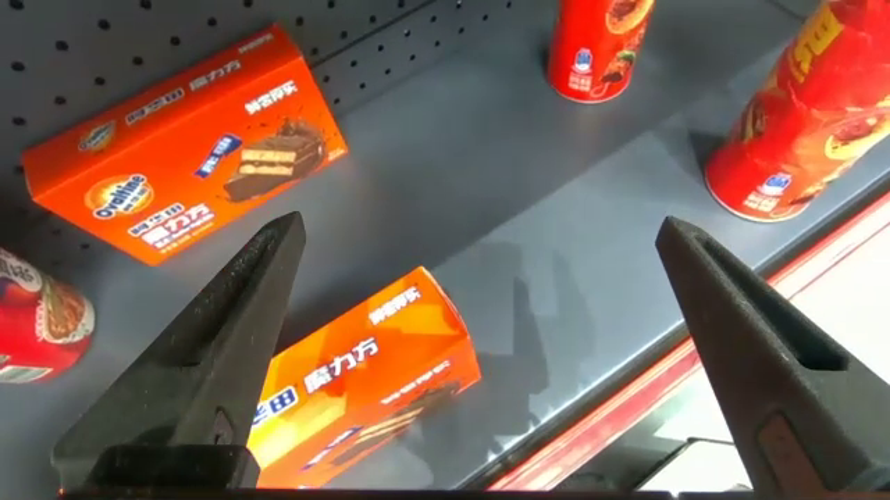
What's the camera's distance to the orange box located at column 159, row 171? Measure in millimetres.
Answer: 285 mm.
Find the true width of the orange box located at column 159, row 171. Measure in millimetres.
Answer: 103 mm.
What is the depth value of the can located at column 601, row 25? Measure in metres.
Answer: 0.30 m.
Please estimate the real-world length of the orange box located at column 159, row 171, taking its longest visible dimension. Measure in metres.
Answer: 0.17 m.
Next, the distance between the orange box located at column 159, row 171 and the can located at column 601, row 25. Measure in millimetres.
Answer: 297 mm.
